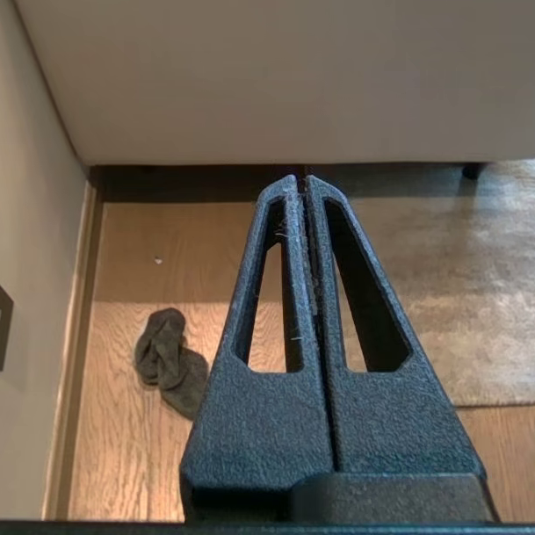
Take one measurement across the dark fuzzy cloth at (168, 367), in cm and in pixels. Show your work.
Actual size ~ 10.1 cm
Edges: (143, 380), (198, 353)
Size in the image = sqrt((198 - 143)**2 + (380 - 353)**2) = 61 px
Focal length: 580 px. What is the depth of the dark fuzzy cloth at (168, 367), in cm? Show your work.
Depth = focal length * actual size / size in the image = 580 * 10.1 / 61 = 96.0 cm
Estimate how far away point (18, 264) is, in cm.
70.9
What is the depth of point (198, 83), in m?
0.811
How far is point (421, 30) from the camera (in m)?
0.742
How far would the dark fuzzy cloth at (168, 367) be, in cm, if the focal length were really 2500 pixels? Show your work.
Depth = focal length * actual size / size in the image = 2500 * 10.1 / 61 = 413.9 cm
